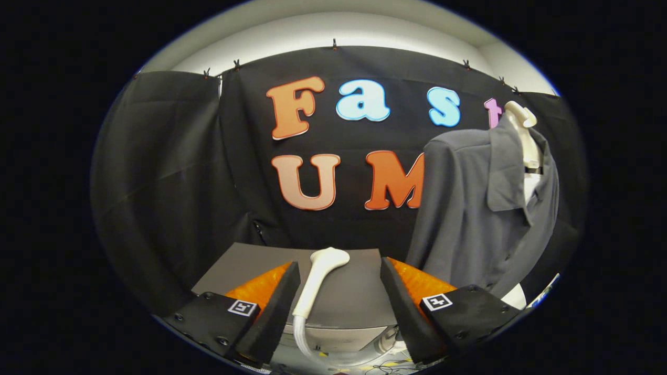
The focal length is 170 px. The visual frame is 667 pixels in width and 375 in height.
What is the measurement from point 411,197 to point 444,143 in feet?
2.142

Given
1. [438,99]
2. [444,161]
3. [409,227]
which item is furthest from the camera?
[409,227]

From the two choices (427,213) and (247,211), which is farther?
(247,211)

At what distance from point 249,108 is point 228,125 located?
0.146 metres

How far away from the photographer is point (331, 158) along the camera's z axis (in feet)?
2.559

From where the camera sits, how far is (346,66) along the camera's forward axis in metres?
0.604

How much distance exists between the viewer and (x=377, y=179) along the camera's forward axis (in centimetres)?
78.3

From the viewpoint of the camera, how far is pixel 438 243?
19.3 centimetres

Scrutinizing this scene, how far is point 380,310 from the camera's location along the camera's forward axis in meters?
0.263

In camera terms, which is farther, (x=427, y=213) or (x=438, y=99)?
(x=438, y=99)

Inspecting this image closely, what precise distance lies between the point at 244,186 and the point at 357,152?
0.597 metres

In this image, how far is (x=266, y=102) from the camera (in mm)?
679

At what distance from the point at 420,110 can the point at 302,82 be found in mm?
577

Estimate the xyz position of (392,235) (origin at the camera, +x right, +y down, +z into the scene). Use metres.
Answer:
(0.325, 0.308, 0.866)

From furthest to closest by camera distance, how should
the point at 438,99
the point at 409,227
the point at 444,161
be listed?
1. the point at 409,227
2. the point at 438,99
3. the point at 444,161

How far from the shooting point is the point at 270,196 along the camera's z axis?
0.884 meters

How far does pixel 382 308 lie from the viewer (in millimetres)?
266

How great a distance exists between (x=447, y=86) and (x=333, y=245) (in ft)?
4.029

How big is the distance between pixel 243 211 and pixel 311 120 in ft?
2.079

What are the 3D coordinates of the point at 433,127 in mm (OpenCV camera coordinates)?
(476, -334, 654)

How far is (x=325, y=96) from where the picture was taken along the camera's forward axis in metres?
0.675

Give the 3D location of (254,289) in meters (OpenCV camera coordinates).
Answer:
(-0.055, 0.079, 0.084)

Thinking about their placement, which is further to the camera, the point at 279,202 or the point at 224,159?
the point at 279,202
